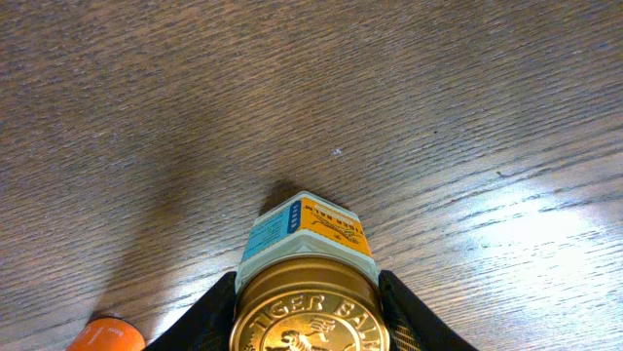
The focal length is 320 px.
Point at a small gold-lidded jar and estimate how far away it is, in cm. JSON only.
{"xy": [308, 310], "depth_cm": 7.7}
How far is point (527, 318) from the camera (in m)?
0.140
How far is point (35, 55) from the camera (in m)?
0.107
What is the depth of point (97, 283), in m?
0.135
